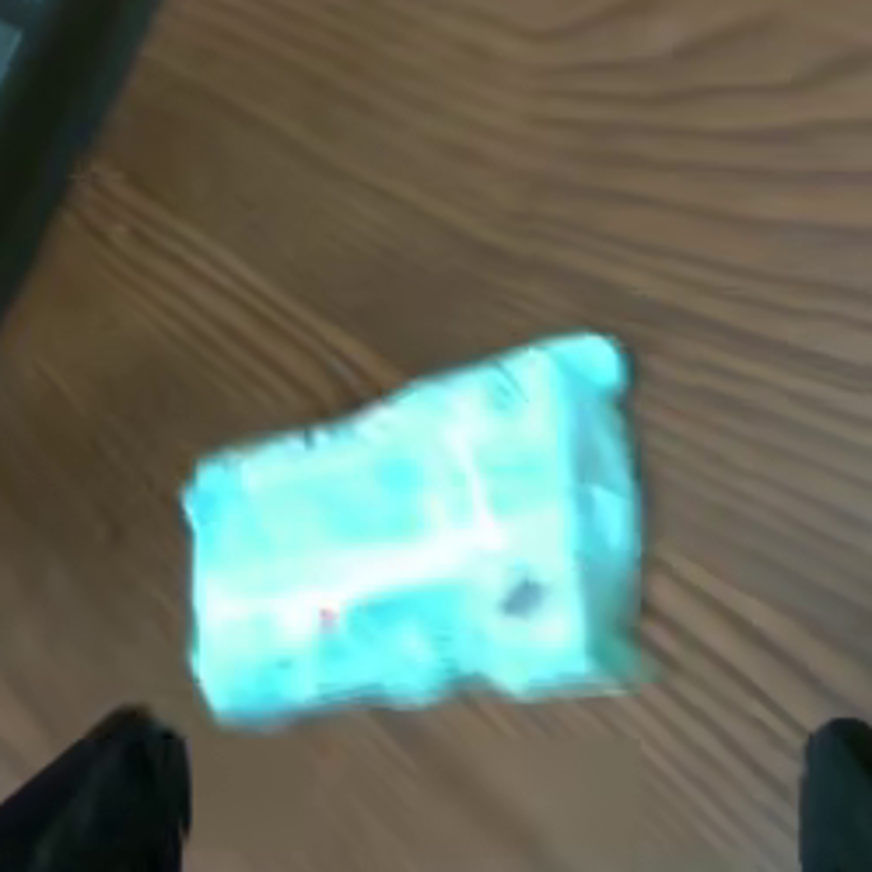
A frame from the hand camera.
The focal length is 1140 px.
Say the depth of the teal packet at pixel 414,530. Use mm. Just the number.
264

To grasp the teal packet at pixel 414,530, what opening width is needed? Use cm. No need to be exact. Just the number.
7

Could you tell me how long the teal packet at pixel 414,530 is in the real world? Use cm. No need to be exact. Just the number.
11

